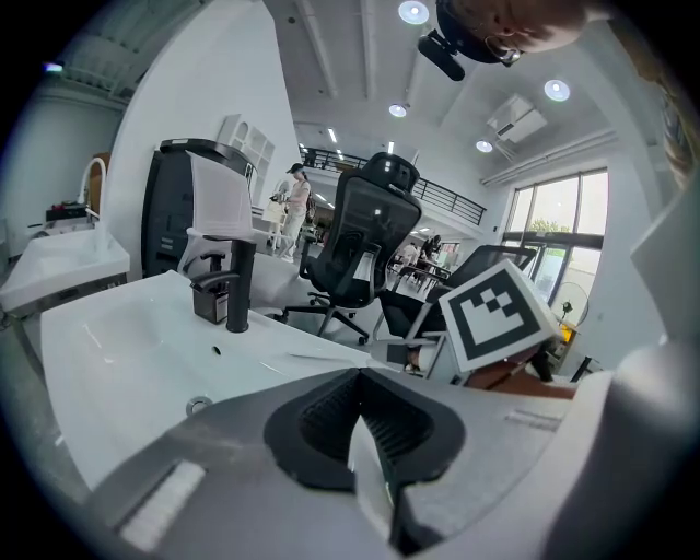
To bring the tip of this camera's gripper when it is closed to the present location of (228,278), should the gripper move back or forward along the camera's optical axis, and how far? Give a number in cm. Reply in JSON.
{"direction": "forward", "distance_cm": 12.4}

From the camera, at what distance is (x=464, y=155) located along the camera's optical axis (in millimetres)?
4116

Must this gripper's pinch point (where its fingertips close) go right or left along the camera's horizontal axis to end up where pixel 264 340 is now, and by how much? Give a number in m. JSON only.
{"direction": "left", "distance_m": 0.184}

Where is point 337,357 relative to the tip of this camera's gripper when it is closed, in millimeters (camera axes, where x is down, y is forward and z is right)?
(92, 197, -40)

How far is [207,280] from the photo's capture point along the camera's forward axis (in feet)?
0.626

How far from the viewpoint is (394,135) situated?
443.3 centimetres

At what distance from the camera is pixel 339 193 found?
727mm

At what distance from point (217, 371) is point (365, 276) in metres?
0.783

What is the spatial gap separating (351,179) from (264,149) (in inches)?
107.01

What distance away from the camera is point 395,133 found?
14.447ft

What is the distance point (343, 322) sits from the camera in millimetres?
1185

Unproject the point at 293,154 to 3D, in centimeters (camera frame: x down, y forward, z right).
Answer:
(-298.8, 313.5, -139.2)

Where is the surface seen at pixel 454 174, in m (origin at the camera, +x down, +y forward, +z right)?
(-3.725, 4.518, 3.434)

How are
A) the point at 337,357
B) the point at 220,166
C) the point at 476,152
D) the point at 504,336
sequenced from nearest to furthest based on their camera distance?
the point at 504,336, the point at 337,357, the point at 220,166, the point at 476,152

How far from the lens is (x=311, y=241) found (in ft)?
3.242

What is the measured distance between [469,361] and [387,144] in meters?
6.853

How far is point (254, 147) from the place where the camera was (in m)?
1.875

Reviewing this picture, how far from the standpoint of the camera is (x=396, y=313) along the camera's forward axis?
2.455 ft

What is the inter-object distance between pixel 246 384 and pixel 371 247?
0.795m

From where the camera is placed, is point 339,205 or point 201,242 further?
point 339,205

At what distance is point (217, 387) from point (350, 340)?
1.034 m

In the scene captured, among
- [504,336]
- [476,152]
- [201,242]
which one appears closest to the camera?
[504,336]

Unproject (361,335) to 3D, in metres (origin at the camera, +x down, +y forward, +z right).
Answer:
(0.407, 1.254, 0.060)

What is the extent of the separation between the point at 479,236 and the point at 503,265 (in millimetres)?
6577

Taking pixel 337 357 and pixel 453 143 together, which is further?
pixel 453 143

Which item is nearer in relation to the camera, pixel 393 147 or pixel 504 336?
pixel 504 336

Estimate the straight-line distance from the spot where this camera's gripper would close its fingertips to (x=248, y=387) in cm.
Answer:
20.6
